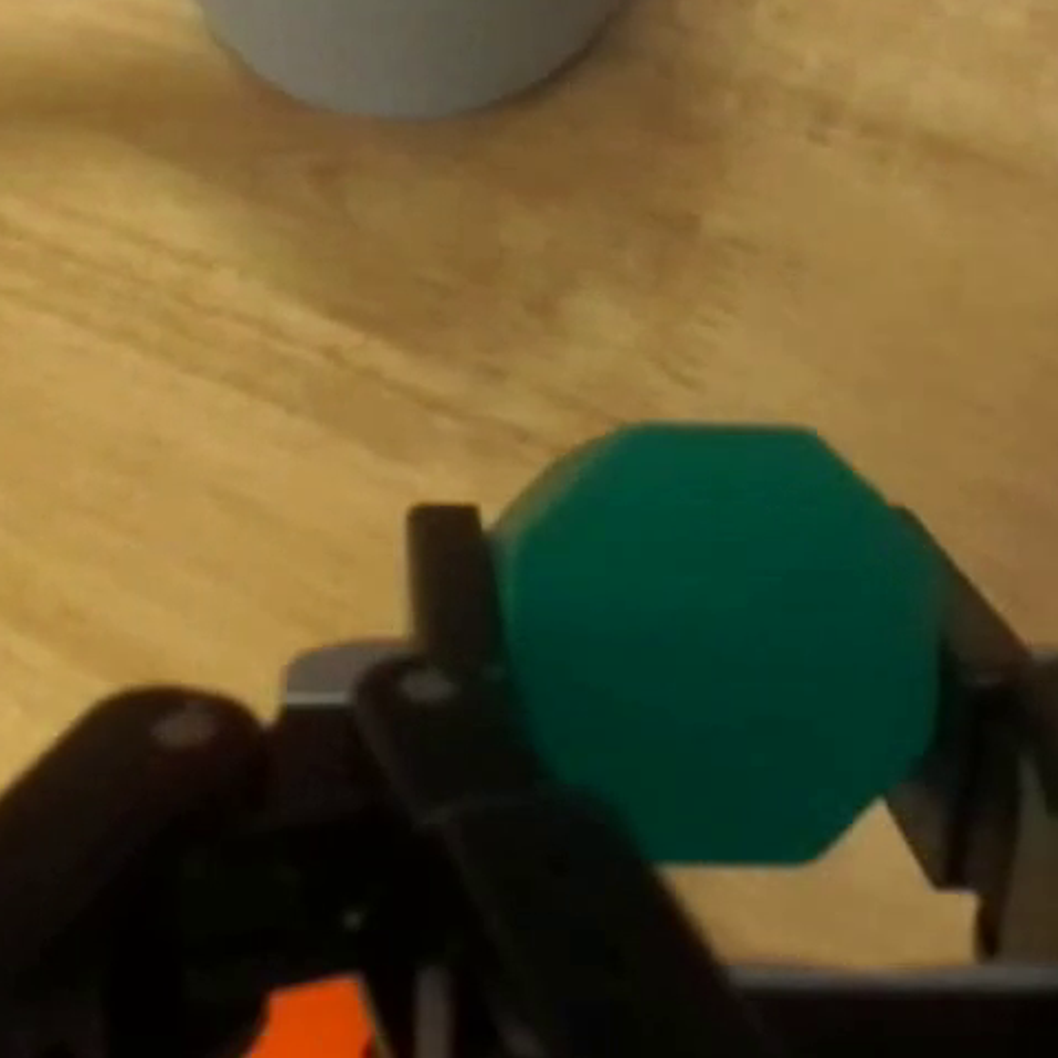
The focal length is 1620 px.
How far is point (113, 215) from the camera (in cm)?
25.8
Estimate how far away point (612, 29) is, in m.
0.26
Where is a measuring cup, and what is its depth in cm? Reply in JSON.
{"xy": [403, 34], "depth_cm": 21.4}
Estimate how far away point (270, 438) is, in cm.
24.4
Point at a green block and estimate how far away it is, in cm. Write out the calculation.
Pixel: (716, 579)
Endpoints: (717, 427), (717, 862)
Apparent span = 862 - 427 = 435 px
Physical span: about 3.9 cm
Distance = focal length * physical span / apparent span = 1620 * 3.9 / 435 = 14.5 cm
